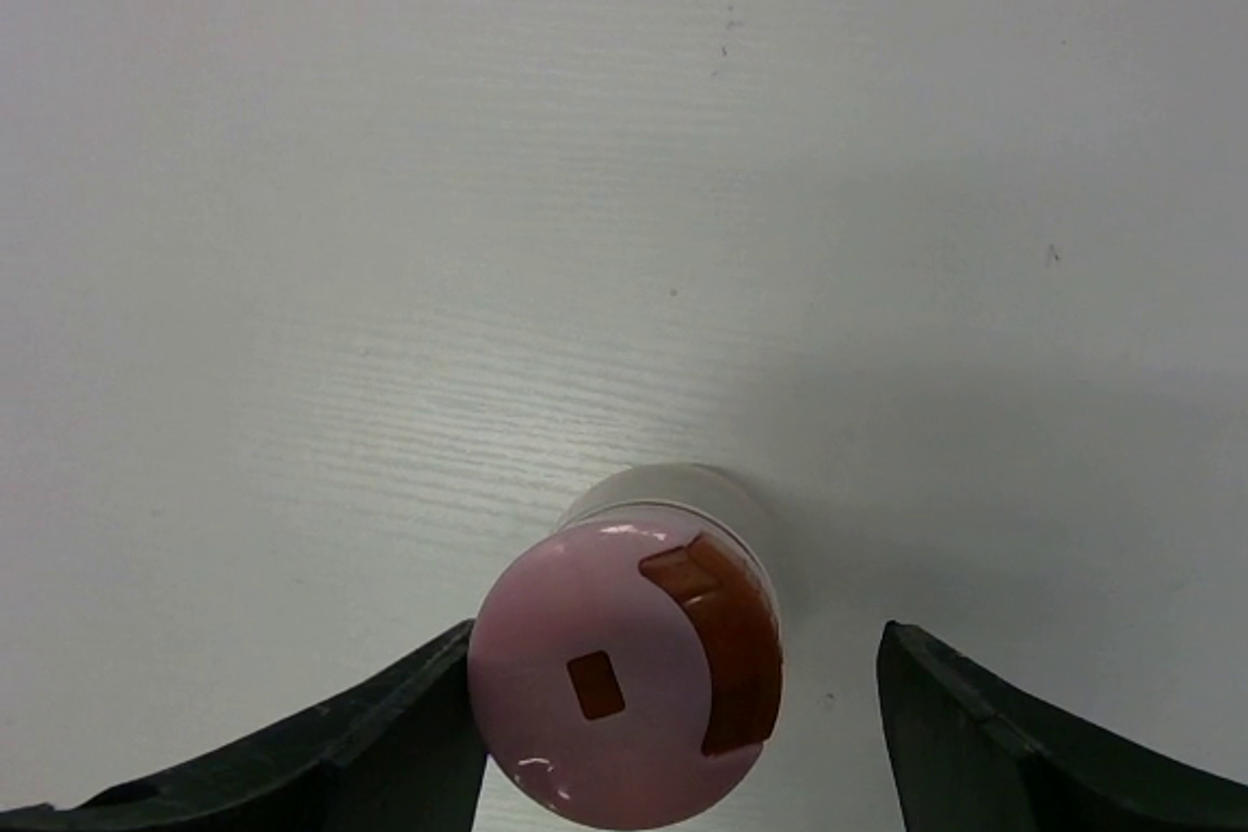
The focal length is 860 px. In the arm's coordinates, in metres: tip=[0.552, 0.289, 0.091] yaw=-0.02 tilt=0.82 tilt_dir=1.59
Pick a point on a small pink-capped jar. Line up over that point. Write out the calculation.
Small pink-capped jar: at (628, 647)
Where the gripper would land: (684, 634)
Offset right in the picture ≈ -0.007 m
Offset up in the picture ≈ 0.003 m
Picture right, in the arm's axes = (cos(yaw), sin(yaw)) = (cos(-0.02), sin(-0.02)) = (1.000, -0.020)
Picture up, in the arm's axes = (-sin(yaw), cos(yaw)) = (0.020, 1.000)
Move = offset right × picture right + offset up × picture up = -0.007 × (1.000, -0.020) + 0.003 × (0.020, 1.000) = (-0.007, 0.003) m
New position = tip + move = (0.552, 0.289) + (-0.007, 0.003) = (0.545, 0.292) m
Length of the move = √((-0.007)² + 0.003²) = 0.008 m
Lined up to begin with (within 0.02 m)? 0.008 < 0.02, so yes
